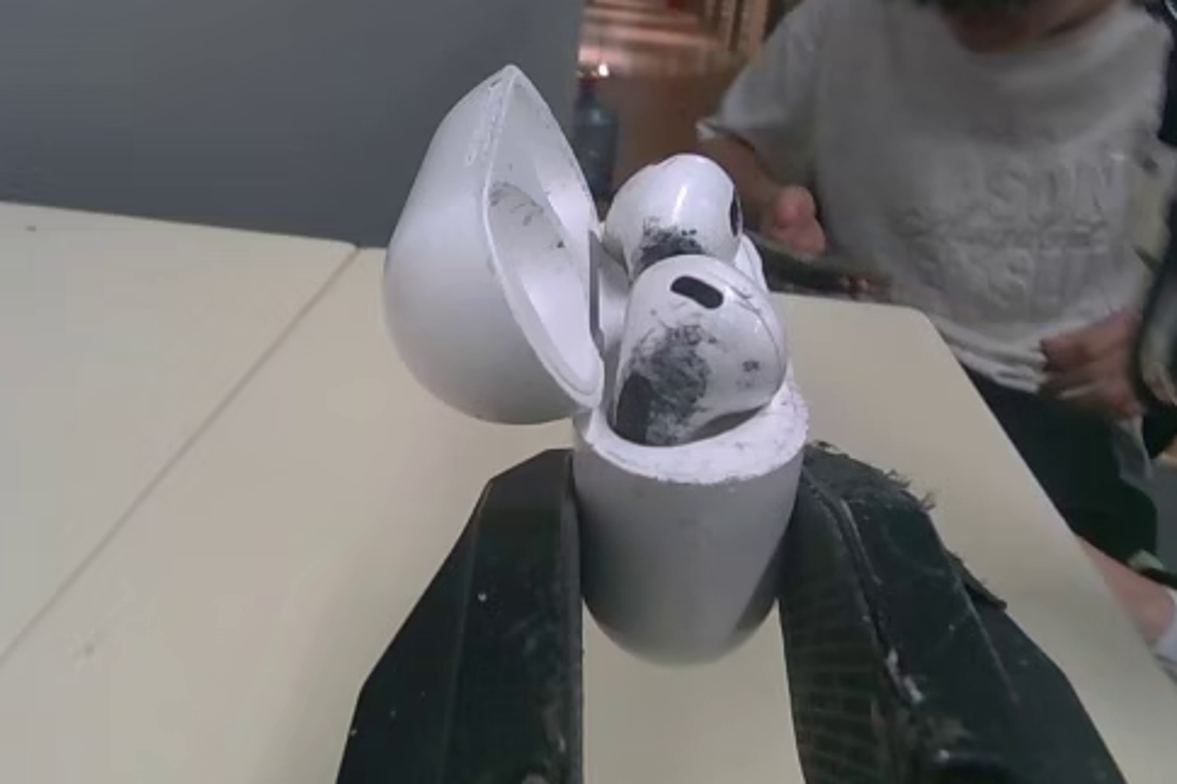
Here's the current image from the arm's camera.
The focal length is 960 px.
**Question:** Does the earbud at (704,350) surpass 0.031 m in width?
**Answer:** No

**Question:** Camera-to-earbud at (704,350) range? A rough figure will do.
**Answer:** 0.07 m

